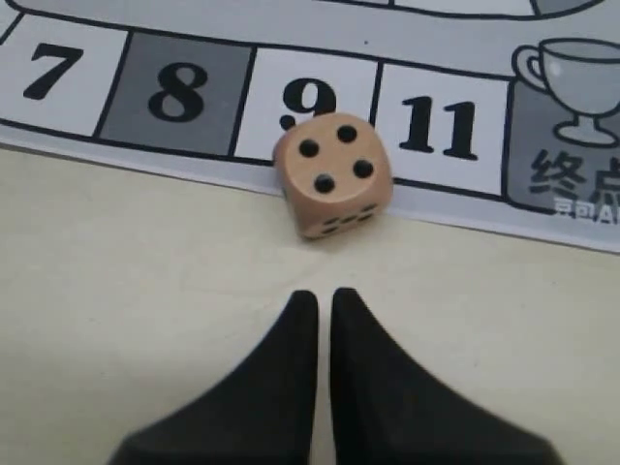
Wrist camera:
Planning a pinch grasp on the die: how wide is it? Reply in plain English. The die is approximately 3.0cm in width.
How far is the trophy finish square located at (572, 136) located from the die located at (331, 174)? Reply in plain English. The Euclidean distance from the trophy finish square to the die measures 9.2cm.
